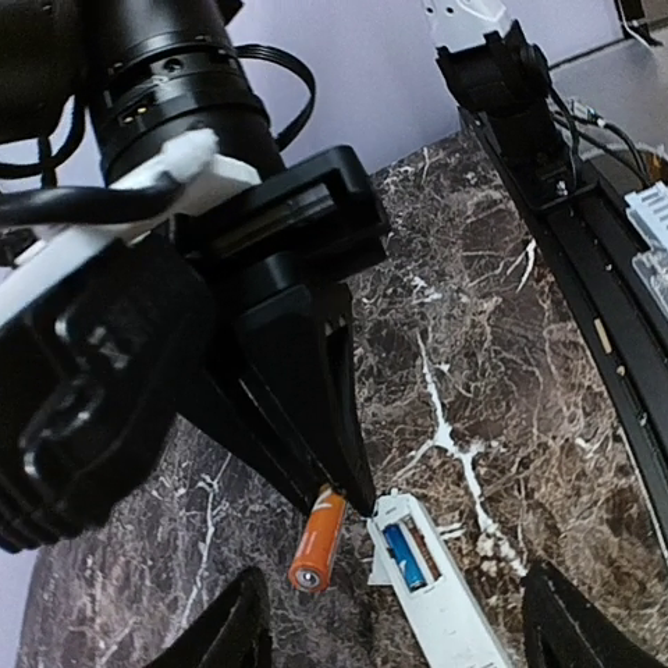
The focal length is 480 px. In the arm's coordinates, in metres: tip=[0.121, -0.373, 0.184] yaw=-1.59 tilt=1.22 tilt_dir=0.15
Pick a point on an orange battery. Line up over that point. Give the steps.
Orange battery: pixel (316, 555)
Where the gripper would land: (398, 588)
Error right in the image ≈ -0.025 m
Error up in the image ≈ 0.013 m
Image right, in the arm's axes = (cos(yaw), sin(yaw)) = (cos(-1.59), sin(-1.59)) = (-0.019, -1.000)
Image up, in the arm's axes = (-sin(yaw), cos(yaw)) = (1.000, -0.019)
Move = error right × image right + error up × image up = -0.025 × (-0.019, -1.000) + 0.013 × (1.000, -0.019) = (0.013, 0.025) m
Goal = tip + move = (0.121, -0.373) + (0.013, 0.025) = (0.134, -0.348) m
Length of the move = √(0.013² + 0.025²) = 0.028 m
Already lined up (within 0.02 m)? 0.028 ≥ 0.02, so no
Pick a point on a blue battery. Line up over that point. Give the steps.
Blue battery: pixel (415, 581)
Where the gripper would land: (398, 588)
Error right in the image ≈ -0.062 m, ignoring height (the point only appears right of the landing spot because of the viewpoint)
Error up in the image ≈ 0.045 m
Image right, in the arm's axes = (cos(yaw), sin(yaw)) = (cos(-1.59), sin(-1.59)) = (-0.019, -1.000)
Image up, in the arm's axes = (-sin(yaw), cos(yaw)) = (1.000, -0.019)
Move = error right × image right + error up × image up = -0.062 × (-0.019, -1.000) + 0.045 × (1.000, -0.019) = (0.046, 0.061) m
Goal = tip + move = (0.121, -0.373) + (0.046, 0.061) = (0.167, -0.312) m
Length of the move = √(0.046² + 0.061²) = 0.076 m
Already lined up (within 0.02 m)? 0.076 ≥ 0.02, so no
